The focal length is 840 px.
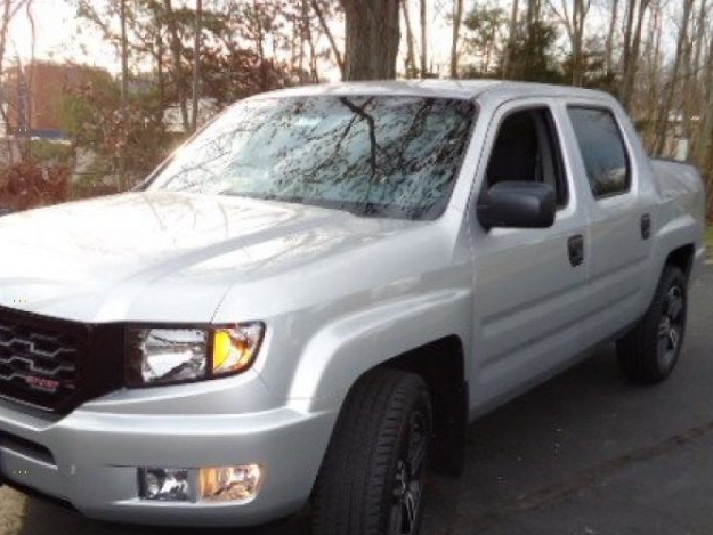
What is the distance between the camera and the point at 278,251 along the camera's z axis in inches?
104

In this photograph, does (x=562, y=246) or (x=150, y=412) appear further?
(x=562, y=246)

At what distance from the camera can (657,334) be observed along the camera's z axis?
207 inches

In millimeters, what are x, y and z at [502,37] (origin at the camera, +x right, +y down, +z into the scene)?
(2472, -3900, 14589)

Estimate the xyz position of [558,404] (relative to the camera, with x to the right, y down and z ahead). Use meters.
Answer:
(1.20, 0.81, 4.99)

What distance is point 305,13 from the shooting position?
13223 mm

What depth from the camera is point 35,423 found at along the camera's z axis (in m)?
2.38

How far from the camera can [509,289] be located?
11.2 ft

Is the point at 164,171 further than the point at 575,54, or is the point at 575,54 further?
the point at 575,54

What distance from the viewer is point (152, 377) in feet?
7.66

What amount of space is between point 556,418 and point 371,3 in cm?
502

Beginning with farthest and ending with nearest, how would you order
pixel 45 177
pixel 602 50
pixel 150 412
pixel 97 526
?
pixel 602 50 > pixel 45 177 > pixel 97 526 > pixel 150 412

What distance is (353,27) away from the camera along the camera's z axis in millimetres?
8387

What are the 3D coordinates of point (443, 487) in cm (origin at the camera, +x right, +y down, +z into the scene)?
(39, 100, 378)

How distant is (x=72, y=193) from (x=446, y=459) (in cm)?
829

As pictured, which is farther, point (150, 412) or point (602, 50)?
point (602, 50)

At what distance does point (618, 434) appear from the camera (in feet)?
14.9

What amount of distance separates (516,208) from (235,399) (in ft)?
4.39

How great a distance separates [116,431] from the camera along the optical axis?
7.46ft

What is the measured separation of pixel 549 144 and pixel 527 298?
2.93 feet

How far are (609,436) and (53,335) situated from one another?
315 cm

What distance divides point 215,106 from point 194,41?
1.35 m

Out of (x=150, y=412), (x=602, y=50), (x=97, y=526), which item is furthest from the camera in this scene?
(x=602, y=50)
